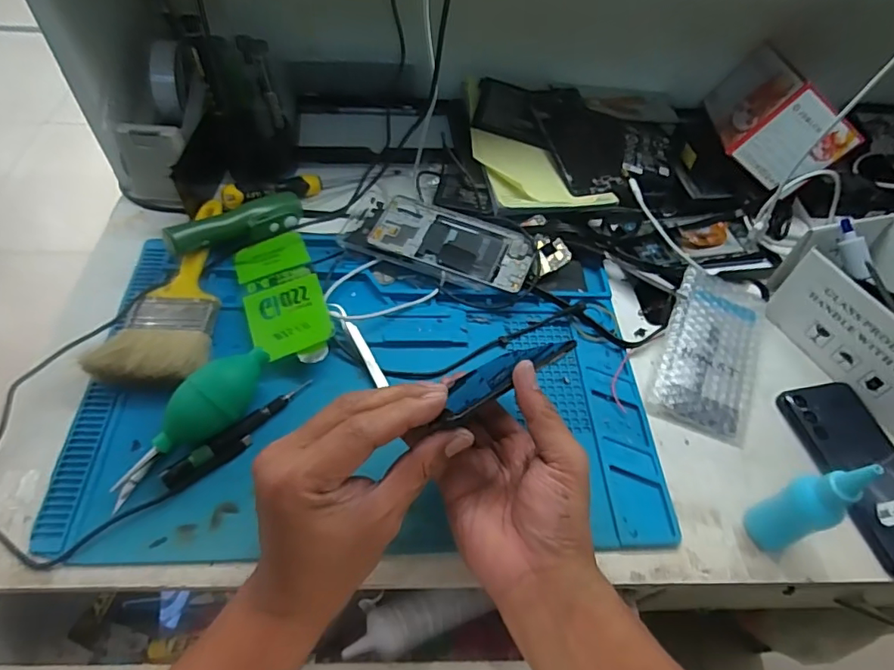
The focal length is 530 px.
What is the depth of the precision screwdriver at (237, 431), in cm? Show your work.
Opposite edges: (161, 479), (309, 385)
Real span across the view: about 14.1 cm
Apparent span = sqrt((309 - 161)^2 + (479 - 385)^2) = 175 px
Depth = focal length * real span / apparent span = 530 * 14.1 / 175 = 42.7 cm
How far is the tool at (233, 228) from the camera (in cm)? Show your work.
Opposite edges: (167, 249), (302, 205)
Real span across the view: about 14.3 cm
Apparent span = sqrt((302 - 167)^2 + (249 - 205)^2) = 142 px
Depth = focal length * real span / apparent span = 530 * 14.3 / 142 = 53.4 cm
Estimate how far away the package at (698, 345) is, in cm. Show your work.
Opposite edges: (736, 283), (690, 428)
Real span across the view: about 14.6 cm
Apparent span = sqrt((736 - 690)^2 + (428 - 283)^2) = 152 px
Depth = focal length * real span / apparent span = 530 * 14.6 / 152 = 50.9 cm
